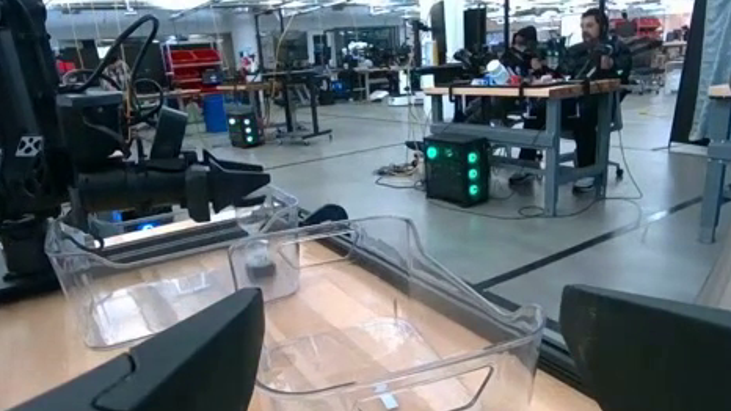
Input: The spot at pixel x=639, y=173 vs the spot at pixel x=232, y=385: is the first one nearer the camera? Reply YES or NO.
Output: NO.
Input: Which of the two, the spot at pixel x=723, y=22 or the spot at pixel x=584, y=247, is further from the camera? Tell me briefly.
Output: Farther: the spot at pixel x=723, y=22
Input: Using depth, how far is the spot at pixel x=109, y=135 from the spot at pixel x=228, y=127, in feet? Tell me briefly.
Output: Just about 16.7 ft.
